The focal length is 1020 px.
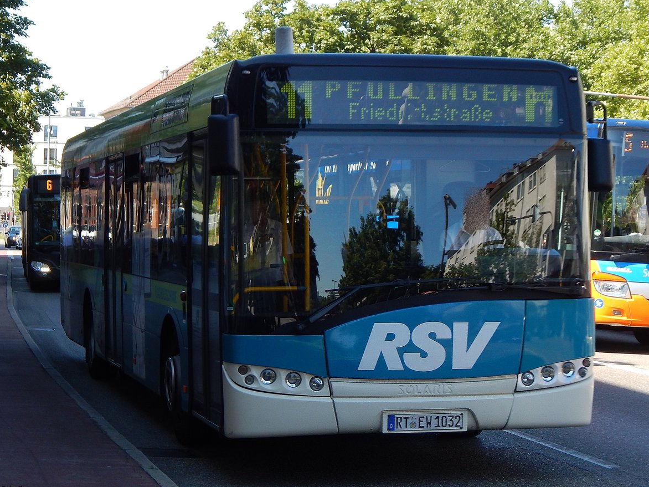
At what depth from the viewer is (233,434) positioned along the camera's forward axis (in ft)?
21.1

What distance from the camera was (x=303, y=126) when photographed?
6504mm

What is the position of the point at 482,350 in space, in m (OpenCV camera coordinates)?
(1.01, 0.68, 6.53)

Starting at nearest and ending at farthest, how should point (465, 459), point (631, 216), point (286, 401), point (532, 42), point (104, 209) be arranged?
point (286, 401), point (465, 459), point (104, 209), point (631, 216), point (532, 42)

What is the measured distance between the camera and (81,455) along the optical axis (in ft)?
24.5

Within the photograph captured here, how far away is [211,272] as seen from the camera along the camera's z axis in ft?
22.6

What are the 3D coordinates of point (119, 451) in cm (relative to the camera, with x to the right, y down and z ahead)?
(-153, 156, 762)

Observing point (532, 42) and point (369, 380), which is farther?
point (532, 42)

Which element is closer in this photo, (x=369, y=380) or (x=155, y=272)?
(x=369, y=380)

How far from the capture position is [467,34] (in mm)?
54547

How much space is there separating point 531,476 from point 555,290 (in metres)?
1.35

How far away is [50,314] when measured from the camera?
2199cm

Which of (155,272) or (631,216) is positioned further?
(631,216)

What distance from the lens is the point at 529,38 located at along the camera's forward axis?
179ft

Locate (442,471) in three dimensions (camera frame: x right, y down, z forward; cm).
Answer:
(83, 161, 719)

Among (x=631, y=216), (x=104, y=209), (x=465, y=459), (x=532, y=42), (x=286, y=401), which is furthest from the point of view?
(x=532, y=42)

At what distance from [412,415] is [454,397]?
0.29 m

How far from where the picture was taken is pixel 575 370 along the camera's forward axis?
677 centimetres

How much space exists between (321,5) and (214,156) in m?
42.6

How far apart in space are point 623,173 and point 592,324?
9347mm

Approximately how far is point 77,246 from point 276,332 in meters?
7.08

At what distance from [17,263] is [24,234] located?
17.1 meters

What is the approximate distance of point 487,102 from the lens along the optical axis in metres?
6.77
